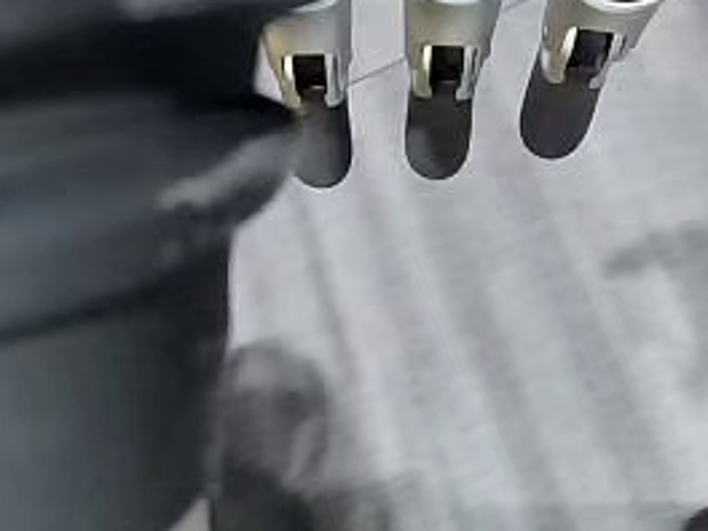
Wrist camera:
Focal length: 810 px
Query: Range to point [556, 272]?
Result: 23.3 in.
Query: Depth of point [363, 210] from the viewer?
Result: 26.0 in.
Query: Q: distance between point [317, 497] and point [564, 449]?
Result: 7.6 in.
Query: From where this photo was taken, how far away is point [564, 449]?
Result: 22.3 in.
Query: Report the depth value at point [607, 408].
Result: 22.1 in.
